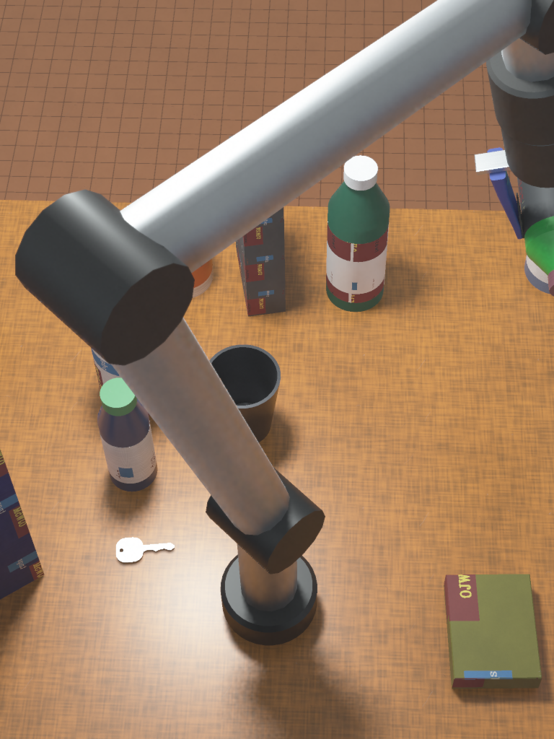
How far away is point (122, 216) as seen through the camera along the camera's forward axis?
2.315ft

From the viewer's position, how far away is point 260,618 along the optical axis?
1157mm

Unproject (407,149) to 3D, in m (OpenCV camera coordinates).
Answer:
(0.215, -0.364, 2.311)

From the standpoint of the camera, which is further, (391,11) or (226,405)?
(391,11)

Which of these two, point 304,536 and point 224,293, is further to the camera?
point 224,293

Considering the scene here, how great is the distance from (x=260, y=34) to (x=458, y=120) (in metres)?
0.397

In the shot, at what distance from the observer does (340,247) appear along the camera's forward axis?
1299mm

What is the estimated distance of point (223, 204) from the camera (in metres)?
0.724

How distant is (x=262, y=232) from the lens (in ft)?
4.165

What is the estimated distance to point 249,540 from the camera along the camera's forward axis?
3.421 feet

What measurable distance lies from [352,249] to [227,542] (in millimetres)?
293

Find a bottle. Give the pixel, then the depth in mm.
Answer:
(357, 238), 1280 mm

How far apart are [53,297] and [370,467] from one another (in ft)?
2.057

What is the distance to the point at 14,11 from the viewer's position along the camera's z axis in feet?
8.244

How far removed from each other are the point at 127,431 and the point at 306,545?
20.3cm

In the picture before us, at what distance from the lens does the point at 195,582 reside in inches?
47.79

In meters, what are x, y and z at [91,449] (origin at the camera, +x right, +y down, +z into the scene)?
(-0.171, 0.074, 1.291)

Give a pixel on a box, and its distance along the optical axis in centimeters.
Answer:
(491, 631), 116.0 centimeters

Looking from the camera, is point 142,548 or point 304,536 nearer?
point 304,536
